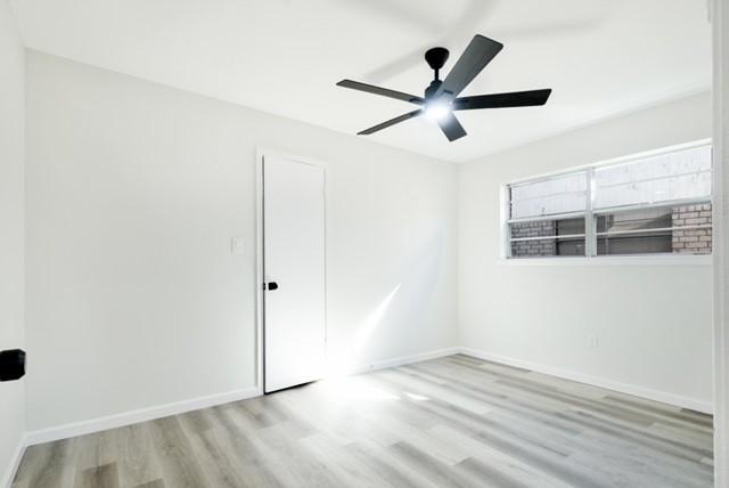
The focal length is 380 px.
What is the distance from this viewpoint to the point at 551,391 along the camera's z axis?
3488 millimetres

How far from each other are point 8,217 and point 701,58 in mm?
4434

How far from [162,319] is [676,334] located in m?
4.21

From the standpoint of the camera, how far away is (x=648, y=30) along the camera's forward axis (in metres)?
2.32

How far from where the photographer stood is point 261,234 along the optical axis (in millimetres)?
3434

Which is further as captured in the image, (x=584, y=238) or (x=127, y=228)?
(x=584, y=238)

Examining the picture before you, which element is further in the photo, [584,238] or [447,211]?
[447,211]

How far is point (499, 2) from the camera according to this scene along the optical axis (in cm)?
209

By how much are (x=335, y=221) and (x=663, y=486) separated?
124 inches

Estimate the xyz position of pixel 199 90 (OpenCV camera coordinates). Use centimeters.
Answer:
(-135, -125, 310)

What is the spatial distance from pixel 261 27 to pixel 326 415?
276 centimetres

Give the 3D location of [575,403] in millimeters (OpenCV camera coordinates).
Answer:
(1793, 1348, 3215)

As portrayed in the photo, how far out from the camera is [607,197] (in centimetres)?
380

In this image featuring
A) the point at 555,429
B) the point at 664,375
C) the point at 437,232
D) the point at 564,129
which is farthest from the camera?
the point at 437,232

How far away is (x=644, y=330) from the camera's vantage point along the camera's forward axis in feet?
11.1

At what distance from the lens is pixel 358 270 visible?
418 cm

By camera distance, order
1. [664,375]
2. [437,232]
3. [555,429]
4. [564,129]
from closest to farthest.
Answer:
[555,429]
[664,375]
[564,129]
[437,232]

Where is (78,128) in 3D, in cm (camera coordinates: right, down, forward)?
(-201, -81, 265)

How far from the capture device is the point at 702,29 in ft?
7.51

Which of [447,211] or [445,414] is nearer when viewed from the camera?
[445,414]

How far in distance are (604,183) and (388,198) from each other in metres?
2.23

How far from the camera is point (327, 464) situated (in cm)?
225

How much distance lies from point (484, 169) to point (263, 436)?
12.7 feet
